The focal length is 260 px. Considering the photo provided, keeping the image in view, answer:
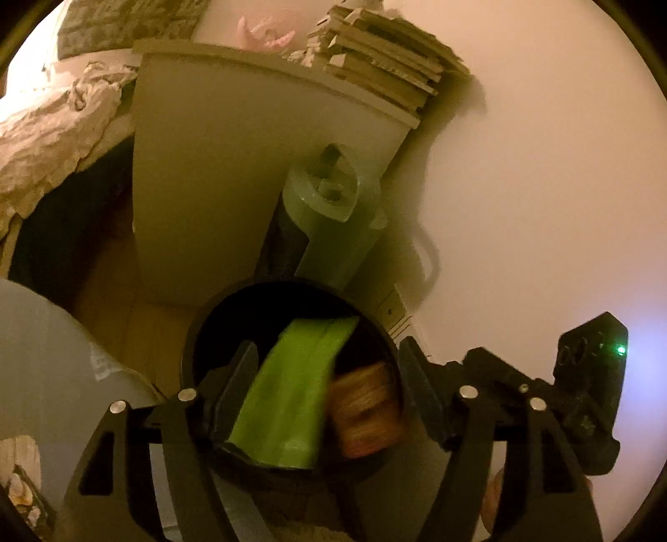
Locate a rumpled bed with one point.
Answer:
(46,129)

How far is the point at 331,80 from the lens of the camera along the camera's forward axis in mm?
363

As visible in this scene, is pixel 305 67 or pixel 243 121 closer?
pixel 305 67

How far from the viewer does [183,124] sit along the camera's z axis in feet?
1.17

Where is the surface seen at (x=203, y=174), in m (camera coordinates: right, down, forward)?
(-0.252, -0.210, 0.445)

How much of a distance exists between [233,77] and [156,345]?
701mm

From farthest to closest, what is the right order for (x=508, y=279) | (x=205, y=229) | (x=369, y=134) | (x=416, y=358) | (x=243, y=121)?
(x=205, y=229), (x=369, y=134), (x=243, y=121), (x=508, y=279), (x=416, y=358)

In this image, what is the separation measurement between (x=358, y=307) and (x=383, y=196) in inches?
13.23

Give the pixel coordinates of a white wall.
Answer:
(542, 188)

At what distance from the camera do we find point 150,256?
56.1 cm

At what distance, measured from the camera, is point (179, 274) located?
0.63 m

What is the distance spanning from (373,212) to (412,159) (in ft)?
0.84

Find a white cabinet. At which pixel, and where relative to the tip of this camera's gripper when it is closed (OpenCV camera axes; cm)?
[234,175], offset (-19.1, -24.2, 33.6)

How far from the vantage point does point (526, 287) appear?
0.916 ft

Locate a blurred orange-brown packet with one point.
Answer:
(367, 413)

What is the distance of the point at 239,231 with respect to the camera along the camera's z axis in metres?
0.57

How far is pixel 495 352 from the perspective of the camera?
30.9 centimetres

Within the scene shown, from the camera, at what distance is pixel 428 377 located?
0.08 meters

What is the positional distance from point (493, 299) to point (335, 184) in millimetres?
301

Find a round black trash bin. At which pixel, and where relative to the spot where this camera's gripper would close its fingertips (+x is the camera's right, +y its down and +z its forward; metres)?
(196, 334), offset (-0.134, 0.022, 0.102)

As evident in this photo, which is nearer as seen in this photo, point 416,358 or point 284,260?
point 416,358

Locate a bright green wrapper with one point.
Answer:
(292, 392)

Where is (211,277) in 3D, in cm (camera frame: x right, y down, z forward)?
(-32.5, -0.1, 66.3)
